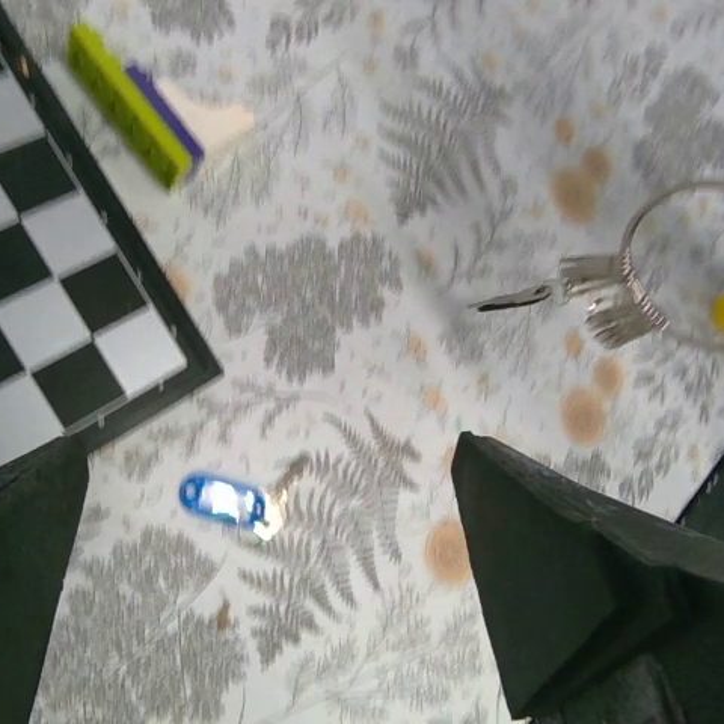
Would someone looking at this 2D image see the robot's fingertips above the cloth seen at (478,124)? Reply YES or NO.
NO

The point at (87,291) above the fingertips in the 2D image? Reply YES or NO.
YES

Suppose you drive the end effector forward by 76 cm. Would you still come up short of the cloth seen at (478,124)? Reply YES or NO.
NO

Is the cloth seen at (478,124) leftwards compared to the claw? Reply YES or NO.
NO

